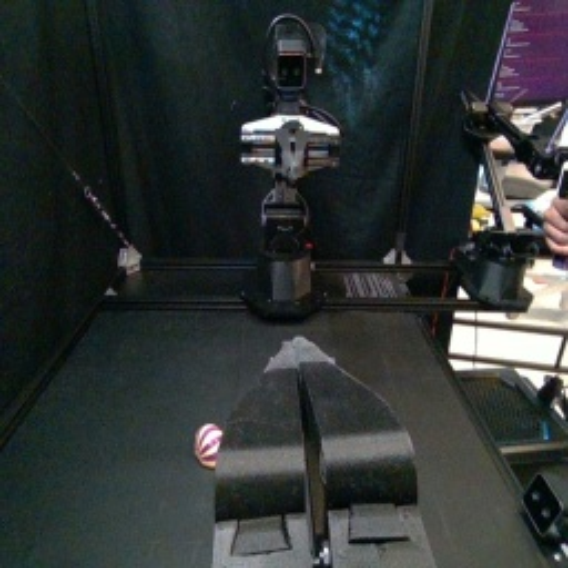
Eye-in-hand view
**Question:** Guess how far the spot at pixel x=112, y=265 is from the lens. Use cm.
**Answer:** 100.7 centimetres

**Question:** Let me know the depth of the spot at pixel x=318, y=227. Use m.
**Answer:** 1.061 metres

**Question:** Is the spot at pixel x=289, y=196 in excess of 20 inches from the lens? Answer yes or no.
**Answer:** Yes

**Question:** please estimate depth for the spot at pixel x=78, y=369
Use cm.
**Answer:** 69.5 centimetres

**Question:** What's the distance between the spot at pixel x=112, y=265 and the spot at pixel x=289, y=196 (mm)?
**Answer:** 571 millimetres

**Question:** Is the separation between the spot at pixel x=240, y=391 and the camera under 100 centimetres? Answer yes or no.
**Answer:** Yes

